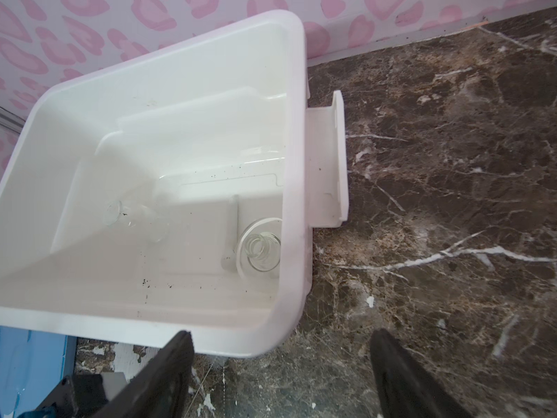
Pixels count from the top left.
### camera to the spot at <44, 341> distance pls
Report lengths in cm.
38.1

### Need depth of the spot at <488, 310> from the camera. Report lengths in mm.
226

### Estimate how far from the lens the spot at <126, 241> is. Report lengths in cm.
35.8

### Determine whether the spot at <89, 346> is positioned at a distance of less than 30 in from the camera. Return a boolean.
true

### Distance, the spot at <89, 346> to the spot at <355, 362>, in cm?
39.2

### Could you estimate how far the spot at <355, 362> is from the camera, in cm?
24.7

